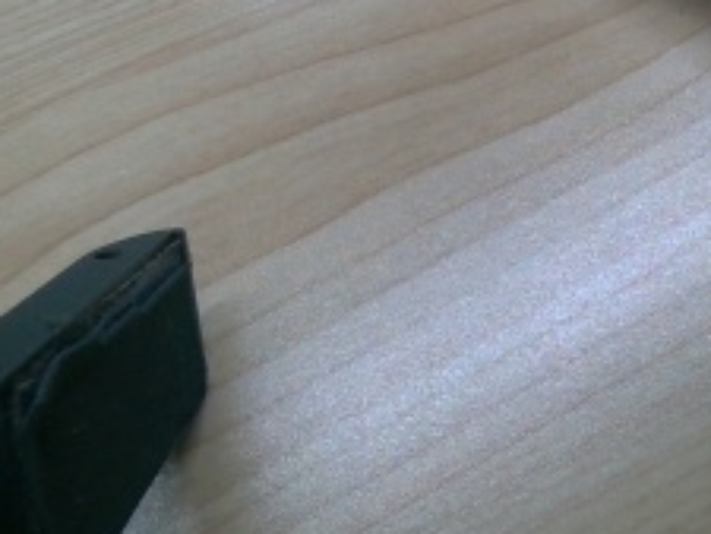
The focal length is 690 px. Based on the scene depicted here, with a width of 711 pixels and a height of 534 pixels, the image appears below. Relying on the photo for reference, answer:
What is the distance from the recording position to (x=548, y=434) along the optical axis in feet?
0.31

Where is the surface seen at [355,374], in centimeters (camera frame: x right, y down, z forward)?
(0.0, 1.6, 10.2)

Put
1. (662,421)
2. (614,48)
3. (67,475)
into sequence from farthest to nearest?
(614,48) → (662,421) → (67,475)

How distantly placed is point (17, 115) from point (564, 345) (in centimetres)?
10.0

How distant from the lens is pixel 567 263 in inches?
4.12

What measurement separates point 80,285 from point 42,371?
0.01 meters

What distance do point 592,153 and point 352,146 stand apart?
0.04 meters

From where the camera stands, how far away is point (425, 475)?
0.311 feet

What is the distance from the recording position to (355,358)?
103 millimetres

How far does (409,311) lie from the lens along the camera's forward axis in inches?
4.13

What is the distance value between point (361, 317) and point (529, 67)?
2.17 inches

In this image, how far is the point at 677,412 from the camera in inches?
3.67

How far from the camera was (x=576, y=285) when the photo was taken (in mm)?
103

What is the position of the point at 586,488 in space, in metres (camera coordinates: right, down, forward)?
(0.032, 0.031, 0.091)

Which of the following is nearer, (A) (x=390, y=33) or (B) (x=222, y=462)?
(B) (x=222, y=462)

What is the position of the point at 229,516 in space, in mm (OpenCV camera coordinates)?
(-17, 34, 96)

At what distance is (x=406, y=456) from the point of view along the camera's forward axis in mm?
96

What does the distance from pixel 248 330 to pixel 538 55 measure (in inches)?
2.76

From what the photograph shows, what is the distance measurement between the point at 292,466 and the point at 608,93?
81mm

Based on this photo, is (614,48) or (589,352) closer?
(589,352)

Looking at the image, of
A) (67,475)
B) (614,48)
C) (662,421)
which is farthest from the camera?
(614,48)

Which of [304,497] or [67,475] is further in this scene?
[304,497]

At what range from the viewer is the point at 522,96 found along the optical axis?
0.12 meters
